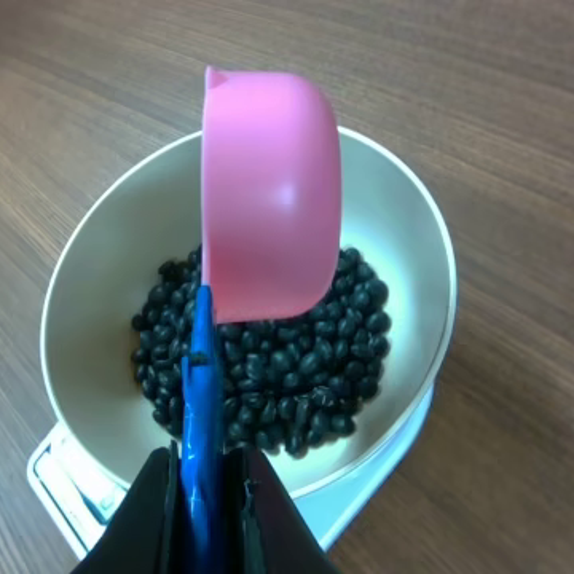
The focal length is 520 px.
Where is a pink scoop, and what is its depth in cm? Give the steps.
Location: (271, 149)
Endpoints: (203, 195), (340, 195)
Size in pixels = 340 − 203 = 137 px
True size ≈ 3.5 cm
Distance from the camera = focal length × true size ÷ size in pixels = 520 × 3.5 ÷ 137 = 13.3 cm
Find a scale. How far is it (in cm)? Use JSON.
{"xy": [80, 495], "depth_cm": 27.8}
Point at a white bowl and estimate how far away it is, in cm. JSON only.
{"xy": [137, 230], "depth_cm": 26.3}
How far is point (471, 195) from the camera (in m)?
0.29
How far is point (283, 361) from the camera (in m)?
0.23
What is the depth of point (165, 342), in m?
0.25
